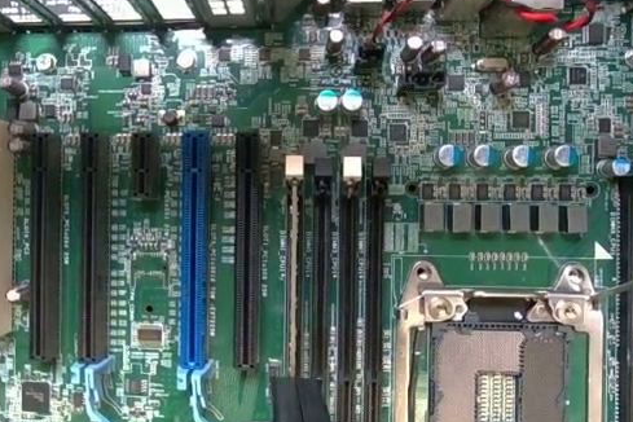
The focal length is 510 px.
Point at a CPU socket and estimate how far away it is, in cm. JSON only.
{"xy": [499, 374], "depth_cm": 19.2}
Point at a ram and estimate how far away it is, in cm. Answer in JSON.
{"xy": [294, 276], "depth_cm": 19.6}
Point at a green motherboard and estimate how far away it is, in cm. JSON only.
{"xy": [491, 119], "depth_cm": 19.4}
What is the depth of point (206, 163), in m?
0.196
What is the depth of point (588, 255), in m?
0.190
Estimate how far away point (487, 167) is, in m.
0.194
